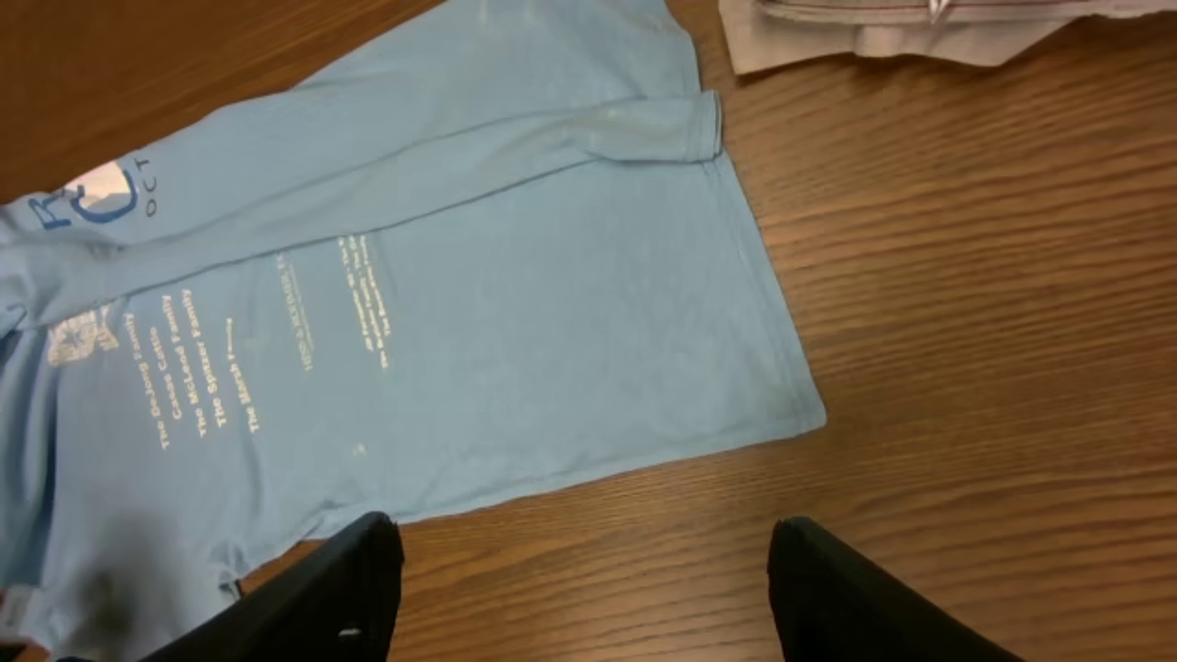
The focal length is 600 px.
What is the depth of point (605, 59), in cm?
36.7
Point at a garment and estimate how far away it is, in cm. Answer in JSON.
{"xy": [401, 300], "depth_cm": 40.7}
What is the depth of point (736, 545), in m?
0.348
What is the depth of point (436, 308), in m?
0.400
